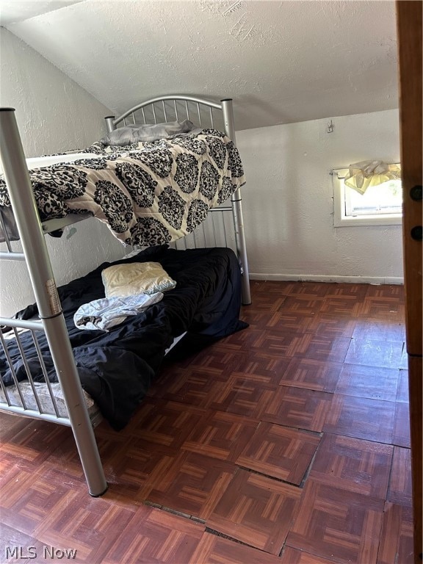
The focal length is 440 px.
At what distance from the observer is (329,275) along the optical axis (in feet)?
11.1

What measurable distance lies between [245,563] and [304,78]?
8.09 ft

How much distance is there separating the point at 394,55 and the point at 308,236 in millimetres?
1361

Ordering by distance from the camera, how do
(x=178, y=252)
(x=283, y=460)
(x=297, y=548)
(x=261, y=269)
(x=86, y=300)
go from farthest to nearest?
1. (x=261, y=269)
2. (x=178, y=252)
3. (x=86, y=300)
4. (x=283, y=460)
5. (x=297, y=548)

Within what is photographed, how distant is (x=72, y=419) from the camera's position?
1559mm

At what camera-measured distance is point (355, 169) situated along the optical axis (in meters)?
2.99

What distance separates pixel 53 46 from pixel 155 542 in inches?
104

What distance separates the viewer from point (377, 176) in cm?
296

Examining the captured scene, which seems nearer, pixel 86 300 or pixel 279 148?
pixel 86 300

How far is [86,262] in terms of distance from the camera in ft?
10.2

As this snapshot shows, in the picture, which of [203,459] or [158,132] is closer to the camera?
[203,459]

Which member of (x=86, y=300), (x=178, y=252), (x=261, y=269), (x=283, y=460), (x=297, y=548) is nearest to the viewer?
(x=297, y=548)

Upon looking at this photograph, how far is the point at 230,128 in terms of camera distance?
2777 mm

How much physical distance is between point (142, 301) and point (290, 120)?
178cm

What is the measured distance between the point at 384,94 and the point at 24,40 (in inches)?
85.4

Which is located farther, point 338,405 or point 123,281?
point 123,281

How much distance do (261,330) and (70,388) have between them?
1485mm

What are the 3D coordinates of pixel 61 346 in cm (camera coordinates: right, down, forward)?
(-50, 22, 146)

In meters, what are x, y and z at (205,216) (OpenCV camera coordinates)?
(-0.03, -0.35, 2.37)

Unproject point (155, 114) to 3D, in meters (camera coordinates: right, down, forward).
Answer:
(-0.40, -1.18, 3.12)

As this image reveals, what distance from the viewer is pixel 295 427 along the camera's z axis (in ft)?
6.17

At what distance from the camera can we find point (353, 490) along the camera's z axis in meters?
1.54

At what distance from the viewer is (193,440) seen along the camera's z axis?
1873 millimetres
